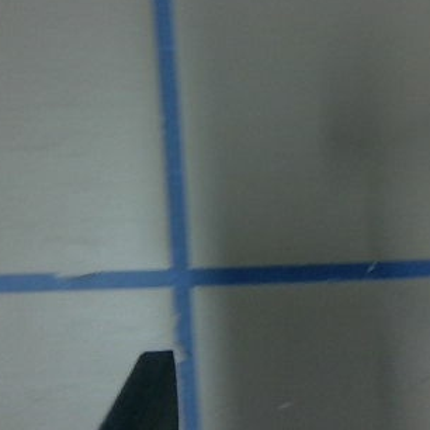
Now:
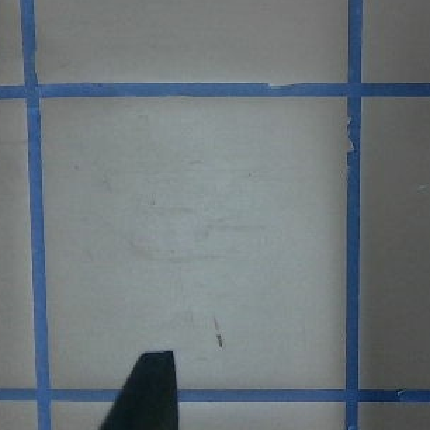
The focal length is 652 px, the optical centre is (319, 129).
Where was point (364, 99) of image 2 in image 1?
[197, 289]
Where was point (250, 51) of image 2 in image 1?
[30, 229]
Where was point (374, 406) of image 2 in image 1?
out of view
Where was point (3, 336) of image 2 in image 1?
out of view
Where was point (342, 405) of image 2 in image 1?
out of view
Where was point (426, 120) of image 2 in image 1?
[284, 316]
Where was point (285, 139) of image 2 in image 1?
[86, 350]
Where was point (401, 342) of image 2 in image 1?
out of view
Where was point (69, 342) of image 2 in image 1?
out of view
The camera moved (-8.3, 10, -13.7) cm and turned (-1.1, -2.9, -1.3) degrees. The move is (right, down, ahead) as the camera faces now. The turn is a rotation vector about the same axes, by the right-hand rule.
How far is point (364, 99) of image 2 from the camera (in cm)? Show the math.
Same point in image 1: (197, 289)
Lens distortion: small
Without the rotation = (197, 289) rotated by (1.1, 2.9, 1.3) degrees = (228, 272)
Parallax in y = 272 − 99 = 173 px
Pixels from centre = 272 − 129 = 143 px
Depth = (focal length × move down − pixels from centre × move ahead) ÷ parallax = (652 × 10 − 143 × (-13.7)) ÷ 173 = (6520 − (-1959.1)) ÷ 173 = 8479.1 ÷ 173 = 49.0 cm
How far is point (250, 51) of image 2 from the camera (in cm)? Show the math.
Same point in image 1: (30, 229)
Lens distortion: small
Without the rotation = (30, 229) rotated by (1.1, 2.9, 1.3) degrees = (67, 208)
Parallax in x = 67 − 250 = -183 px
Pixels from centre = 67 − 319 = -252 px
Depth = (focal length × move right − pixels from centre × move ahead) ÷ parallax = (652 × (-8.3) − (-252) × (-13.7)) ÷ (-183) = (-5411.6 − 3452.4) ÷ (-183) = -8864 ÷ (-183) = 48.4 cm
